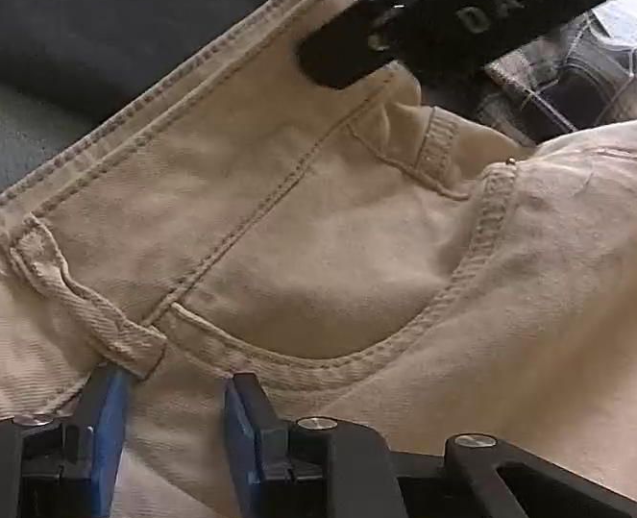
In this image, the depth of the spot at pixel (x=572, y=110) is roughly 11.0 inches.
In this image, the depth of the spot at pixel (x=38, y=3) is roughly 8.3 inches.
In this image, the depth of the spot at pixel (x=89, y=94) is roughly 8.1 inches.
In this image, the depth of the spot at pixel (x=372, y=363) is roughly 6.3 inches.
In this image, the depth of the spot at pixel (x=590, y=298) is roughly 6.7 inches.
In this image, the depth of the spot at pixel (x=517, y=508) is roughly 3.2 inches.
